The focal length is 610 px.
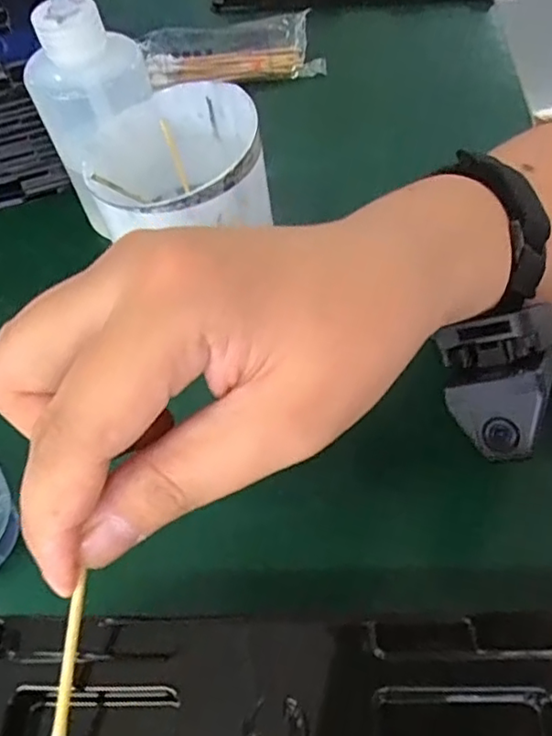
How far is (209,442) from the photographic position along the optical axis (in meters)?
0.145

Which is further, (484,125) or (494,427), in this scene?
(484,125)

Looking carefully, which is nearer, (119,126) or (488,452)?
(488,452)

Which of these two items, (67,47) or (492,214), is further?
(67,47)

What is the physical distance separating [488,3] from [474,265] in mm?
411

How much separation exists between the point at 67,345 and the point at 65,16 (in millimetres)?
215

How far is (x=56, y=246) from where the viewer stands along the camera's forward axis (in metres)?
0.386

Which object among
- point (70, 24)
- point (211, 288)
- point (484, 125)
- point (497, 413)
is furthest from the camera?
point (484, 125)

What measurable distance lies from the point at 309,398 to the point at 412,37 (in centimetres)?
46.4

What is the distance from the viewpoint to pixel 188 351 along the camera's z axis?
13.3 centimetres

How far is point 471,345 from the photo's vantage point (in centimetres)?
21.2

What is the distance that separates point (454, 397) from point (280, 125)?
336mm

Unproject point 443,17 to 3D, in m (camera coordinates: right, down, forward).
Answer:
(0.139, -0.290, 0.483)

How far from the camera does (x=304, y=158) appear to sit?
483mm

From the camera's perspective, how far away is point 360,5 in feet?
1.678

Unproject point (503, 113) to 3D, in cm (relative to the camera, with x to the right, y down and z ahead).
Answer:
(18.1, -20.2, 46.6)

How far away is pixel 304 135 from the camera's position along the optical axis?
18.66 inches

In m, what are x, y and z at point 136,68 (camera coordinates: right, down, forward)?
(-0.074, -0.159, 0.318)

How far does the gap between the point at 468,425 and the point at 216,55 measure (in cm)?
37.1

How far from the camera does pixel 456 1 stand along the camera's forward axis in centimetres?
49.2

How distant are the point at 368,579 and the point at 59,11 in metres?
0.293

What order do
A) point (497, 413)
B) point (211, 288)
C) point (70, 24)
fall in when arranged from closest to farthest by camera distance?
1. point (211, 288)
2. point (497, 413)
3. point (70, 24)

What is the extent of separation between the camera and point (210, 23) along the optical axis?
0.529 metres
